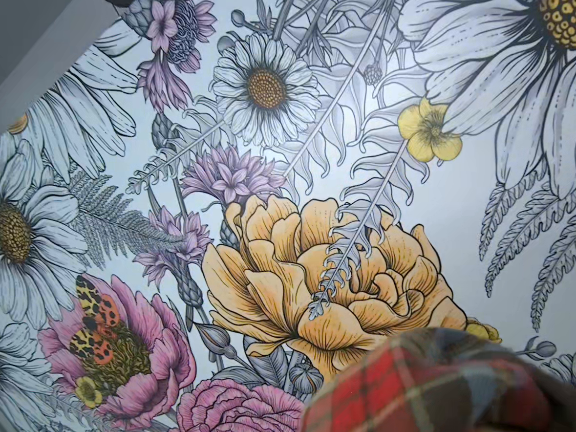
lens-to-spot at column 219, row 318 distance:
0.498 m
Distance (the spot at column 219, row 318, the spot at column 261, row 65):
0.325 m
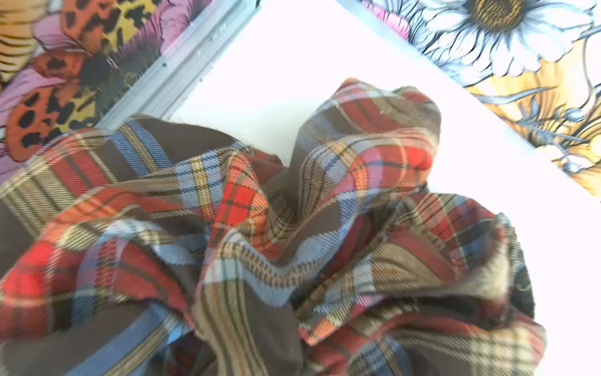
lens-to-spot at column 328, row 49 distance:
0.312 m
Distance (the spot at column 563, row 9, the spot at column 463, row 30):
0.074 m
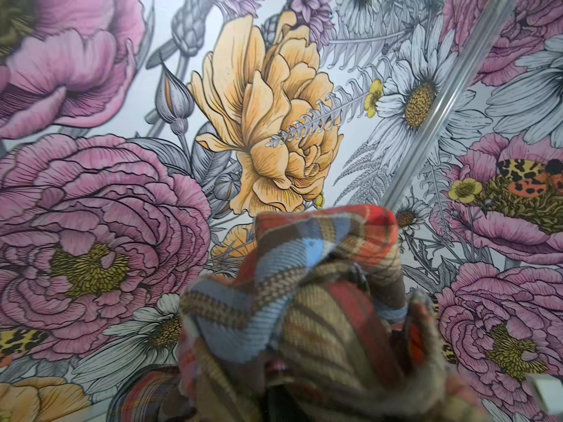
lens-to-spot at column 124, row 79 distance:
0.247 m
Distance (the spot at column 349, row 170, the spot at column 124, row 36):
0.482 m
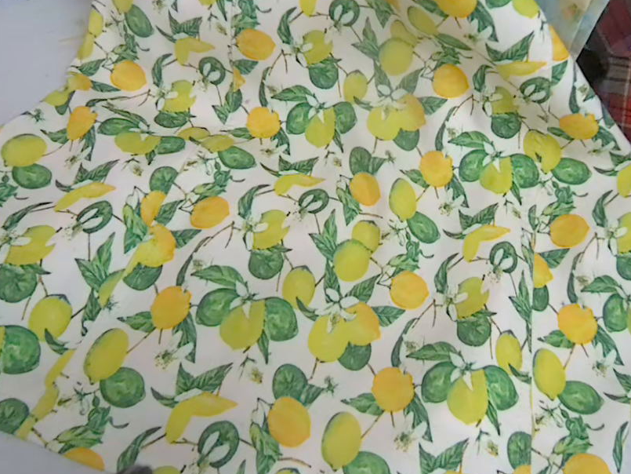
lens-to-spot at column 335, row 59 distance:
0.337 m
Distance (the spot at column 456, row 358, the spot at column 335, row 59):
0.188 m
